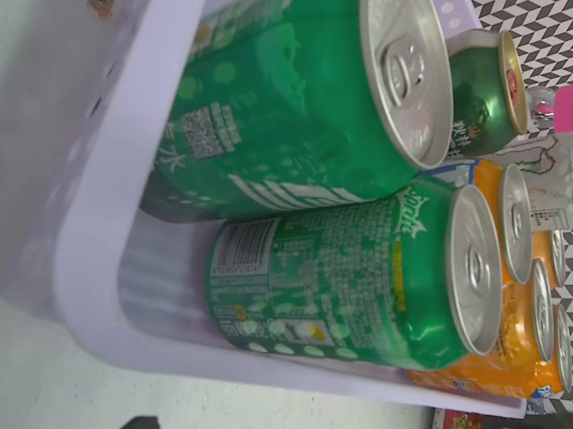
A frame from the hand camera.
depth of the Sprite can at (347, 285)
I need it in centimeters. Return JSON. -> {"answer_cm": 13.3}
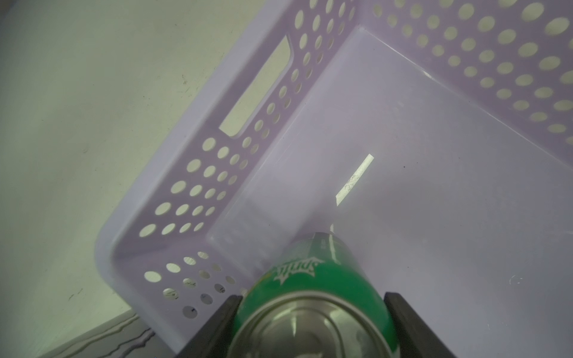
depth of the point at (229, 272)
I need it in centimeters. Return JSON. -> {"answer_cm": 17.3}
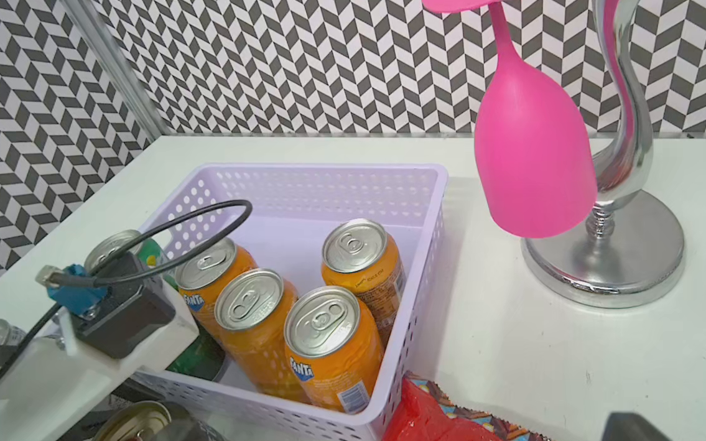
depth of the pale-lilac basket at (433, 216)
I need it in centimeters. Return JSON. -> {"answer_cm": 38.7}
